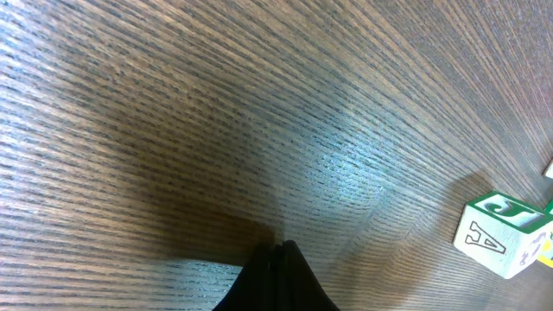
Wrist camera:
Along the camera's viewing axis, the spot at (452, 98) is 11.4 centimetres out.
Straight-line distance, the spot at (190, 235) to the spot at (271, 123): 4.0 centimetres.
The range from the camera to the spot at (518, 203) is 15.5 centimetres.
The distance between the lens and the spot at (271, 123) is 7.9 centimetres.
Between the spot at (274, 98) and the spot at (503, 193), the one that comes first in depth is the spot at (274, 98).
